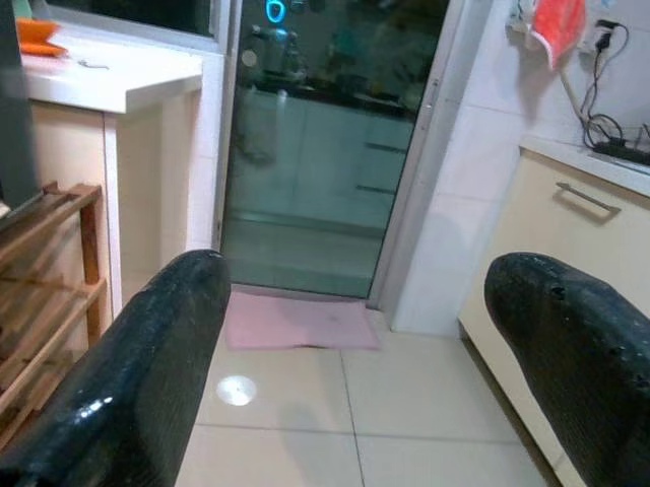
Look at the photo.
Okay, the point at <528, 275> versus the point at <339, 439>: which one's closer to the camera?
the point at <528, 275>

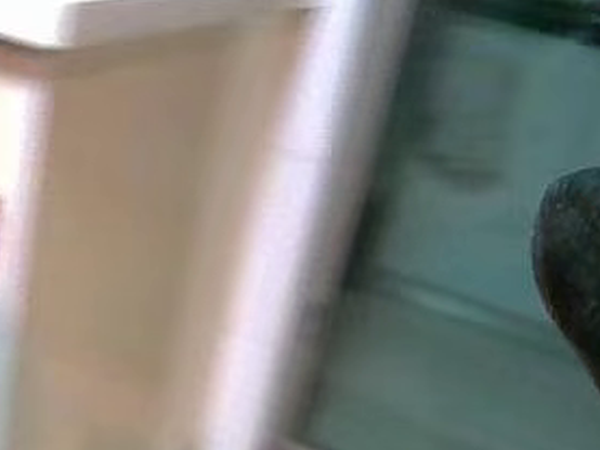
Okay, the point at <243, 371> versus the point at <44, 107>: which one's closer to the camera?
the point at <44, 107>

